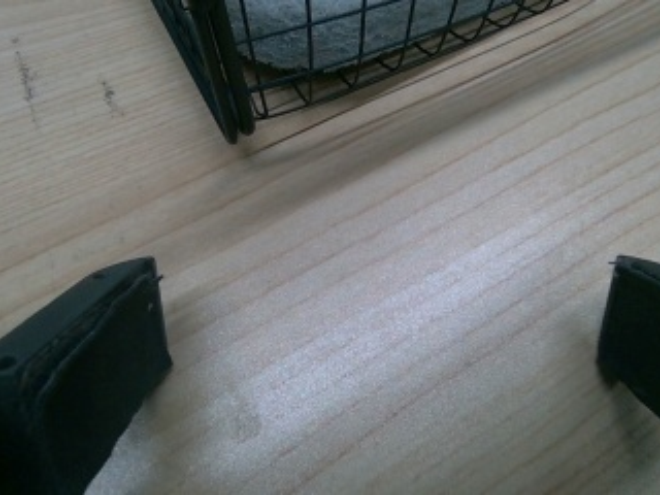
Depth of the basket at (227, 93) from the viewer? approximately 10.2 cm
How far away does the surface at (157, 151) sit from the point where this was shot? approximately 12.3 cm
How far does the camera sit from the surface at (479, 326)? approximately 10.0 cm
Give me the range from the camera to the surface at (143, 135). approximately 12.6 cm
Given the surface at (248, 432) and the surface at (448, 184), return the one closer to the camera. the surface at (248, 432)
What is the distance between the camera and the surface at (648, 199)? approximately 11.4 cm
